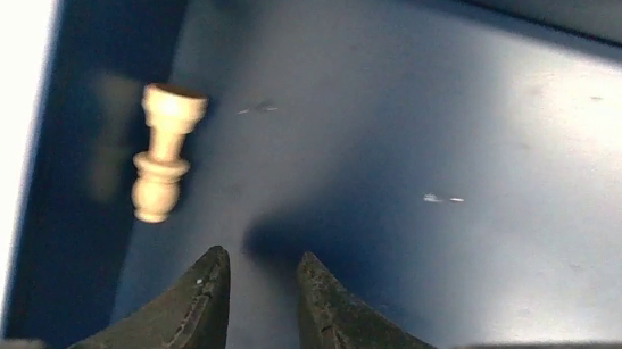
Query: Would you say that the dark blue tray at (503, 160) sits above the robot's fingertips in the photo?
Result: yes
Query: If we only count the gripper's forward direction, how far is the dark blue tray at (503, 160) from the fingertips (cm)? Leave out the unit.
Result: 0.8
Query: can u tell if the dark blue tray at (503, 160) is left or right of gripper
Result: right
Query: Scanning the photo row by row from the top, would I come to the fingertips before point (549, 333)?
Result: yes
